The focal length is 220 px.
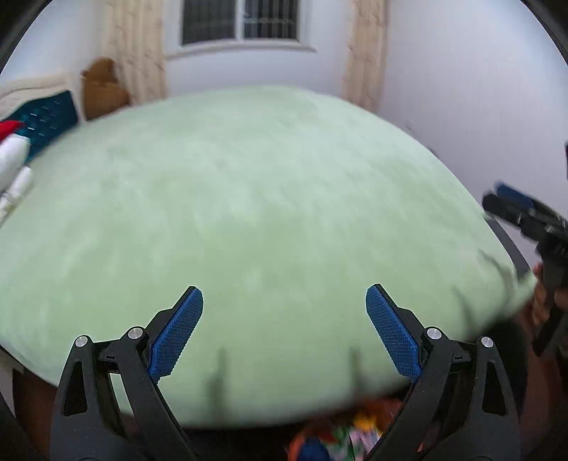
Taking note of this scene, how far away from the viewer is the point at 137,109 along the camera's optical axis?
1.061 m

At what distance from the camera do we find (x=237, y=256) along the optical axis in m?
0.201

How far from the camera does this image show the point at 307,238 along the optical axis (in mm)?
221

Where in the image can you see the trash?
(350,438)

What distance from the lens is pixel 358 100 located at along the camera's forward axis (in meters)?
1.968

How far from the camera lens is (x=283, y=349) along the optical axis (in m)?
0.139

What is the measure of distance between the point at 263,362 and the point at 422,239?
21.5 centimetres

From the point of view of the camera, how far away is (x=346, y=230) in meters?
0.231

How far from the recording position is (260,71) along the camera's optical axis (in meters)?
1.725

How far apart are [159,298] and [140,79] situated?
2.349 metres

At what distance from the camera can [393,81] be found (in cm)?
164.8

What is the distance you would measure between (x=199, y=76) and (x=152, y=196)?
6.826 ft

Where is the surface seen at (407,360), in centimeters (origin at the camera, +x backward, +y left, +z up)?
(-6.3, -4.7, -5.0)

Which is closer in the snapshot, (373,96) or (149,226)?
(149,226)

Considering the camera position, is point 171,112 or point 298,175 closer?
point 298,175

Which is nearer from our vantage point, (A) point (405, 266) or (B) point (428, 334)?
(B) point (428, 334)

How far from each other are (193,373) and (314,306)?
4.22 inches

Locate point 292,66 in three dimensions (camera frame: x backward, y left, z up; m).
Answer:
(-1.739, -0.064, 1.652)
